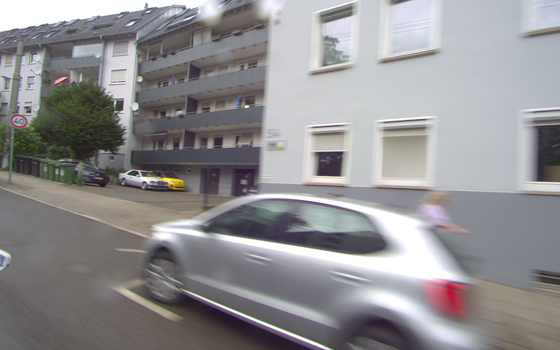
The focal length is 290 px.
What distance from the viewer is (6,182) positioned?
519 inches

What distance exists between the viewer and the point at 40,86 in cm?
3116

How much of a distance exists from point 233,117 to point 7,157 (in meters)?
14.4

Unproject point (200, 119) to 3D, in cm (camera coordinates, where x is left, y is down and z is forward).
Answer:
(642, -485, 2295)

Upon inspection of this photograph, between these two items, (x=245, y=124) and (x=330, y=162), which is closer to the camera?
(x=330, y=162)

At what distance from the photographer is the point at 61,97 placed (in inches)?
840

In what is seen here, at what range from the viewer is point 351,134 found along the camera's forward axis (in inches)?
276

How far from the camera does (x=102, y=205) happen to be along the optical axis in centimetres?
989

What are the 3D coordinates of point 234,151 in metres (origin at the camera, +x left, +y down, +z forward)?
(3.38, -2.18, 20.86)

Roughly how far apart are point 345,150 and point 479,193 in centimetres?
294

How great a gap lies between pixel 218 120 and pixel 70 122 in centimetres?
1044

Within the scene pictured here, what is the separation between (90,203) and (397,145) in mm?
11126

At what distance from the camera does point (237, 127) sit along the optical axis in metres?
22.2

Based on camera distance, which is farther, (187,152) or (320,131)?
(187,152)

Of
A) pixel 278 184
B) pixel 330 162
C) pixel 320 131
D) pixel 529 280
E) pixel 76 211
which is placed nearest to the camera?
pixel 529 280

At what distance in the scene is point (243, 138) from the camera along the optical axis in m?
22.3

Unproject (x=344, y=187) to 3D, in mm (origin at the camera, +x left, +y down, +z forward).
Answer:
(-1546, 115, 7009)

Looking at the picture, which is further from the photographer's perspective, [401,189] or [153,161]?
[153,161]

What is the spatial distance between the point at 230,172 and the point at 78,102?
40.4 ft

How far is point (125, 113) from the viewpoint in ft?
90.3

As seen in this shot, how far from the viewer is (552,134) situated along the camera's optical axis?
7.54 meters

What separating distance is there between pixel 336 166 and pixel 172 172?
63.2ft

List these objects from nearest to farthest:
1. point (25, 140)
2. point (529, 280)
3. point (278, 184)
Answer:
point (529, 280) → point (278, 184) → point (25, 140)
